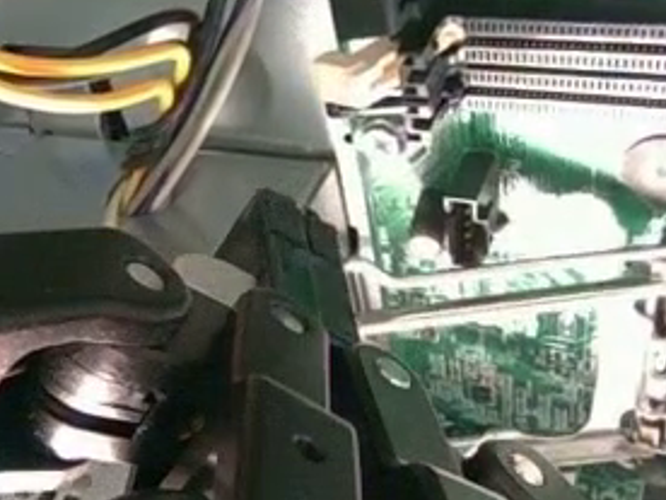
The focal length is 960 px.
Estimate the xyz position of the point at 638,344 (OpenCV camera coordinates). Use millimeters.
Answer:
(52, 16, 170)

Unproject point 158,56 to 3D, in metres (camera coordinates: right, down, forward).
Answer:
(-0.024, -0.026, 0.132)

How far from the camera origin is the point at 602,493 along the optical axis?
0.214 m

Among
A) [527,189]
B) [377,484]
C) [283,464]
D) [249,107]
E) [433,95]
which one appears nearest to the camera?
[283,464]

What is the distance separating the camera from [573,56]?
137mm

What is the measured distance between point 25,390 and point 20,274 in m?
0.016

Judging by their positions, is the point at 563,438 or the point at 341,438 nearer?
the point at 341,438

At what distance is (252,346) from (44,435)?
27 millimetres

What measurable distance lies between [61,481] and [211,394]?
0.020m

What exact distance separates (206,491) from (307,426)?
13 mm

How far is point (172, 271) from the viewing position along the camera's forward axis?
120mm

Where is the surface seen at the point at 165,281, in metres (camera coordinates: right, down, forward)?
(-0.021, 0.004, 0.116)

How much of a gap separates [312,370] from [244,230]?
0.141ft

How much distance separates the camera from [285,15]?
0.555 feet

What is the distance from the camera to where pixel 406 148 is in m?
0.167

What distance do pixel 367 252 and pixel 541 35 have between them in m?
0.070

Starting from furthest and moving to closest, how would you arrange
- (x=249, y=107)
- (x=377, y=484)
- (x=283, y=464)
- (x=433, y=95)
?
(x=249, y=107), (x=433, y=95), (x=377, y=484), (x=283, y=464)

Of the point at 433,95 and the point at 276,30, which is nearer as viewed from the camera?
the point at 433,95

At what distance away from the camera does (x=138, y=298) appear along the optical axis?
109 millimetres

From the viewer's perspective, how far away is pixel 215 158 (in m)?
0.196

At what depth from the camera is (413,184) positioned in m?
0.172

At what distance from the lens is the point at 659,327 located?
16.7cm

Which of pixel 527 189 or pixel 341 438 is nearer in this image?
pixel 341 438
